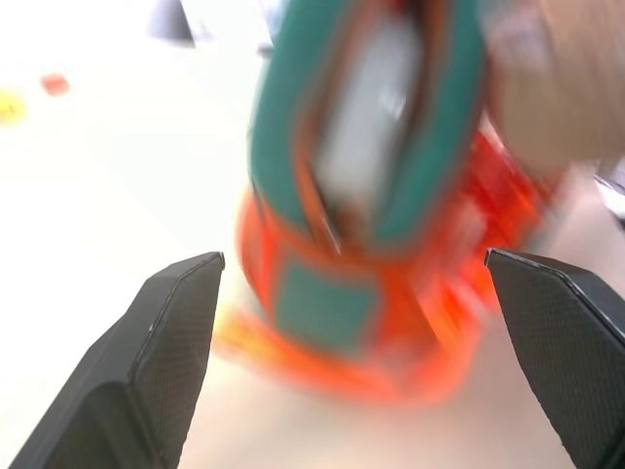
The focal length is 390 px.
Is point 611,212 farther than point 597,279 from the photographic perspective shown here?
Yes

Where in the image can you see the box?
[365, 117]

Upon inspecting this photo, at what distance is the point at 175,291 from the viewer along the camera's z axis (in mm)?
72

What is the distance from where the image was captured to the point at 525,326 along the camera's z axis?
3.33 inches

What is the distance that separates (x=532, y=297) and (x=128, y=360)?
0.258ft

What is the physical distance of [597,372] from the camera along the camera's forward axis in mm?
63

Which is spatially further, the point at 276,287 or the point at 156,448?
the point at 276,287

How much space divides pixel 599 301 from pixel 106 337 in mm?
84

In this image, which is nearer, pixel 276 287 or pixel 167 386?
pixel 167 386

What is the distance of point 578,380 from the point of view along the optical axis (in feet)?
0.220

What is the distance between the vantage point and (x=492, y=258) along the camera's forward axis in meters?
0.100

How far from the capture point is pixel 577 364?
0.067 m

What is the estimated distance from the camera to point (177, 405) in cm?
7.0

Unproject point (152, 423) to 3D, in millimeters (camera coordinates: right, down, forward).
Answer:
(-26, 30, 61)

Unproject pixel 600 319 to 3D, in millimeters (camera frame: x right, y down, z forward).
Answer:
(48, 14, 63)

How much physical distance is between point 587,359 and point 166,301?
0.074 metres

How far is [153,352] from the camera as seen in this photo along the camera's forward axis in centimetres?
6.1

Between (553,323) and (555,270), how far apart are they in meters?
0.010
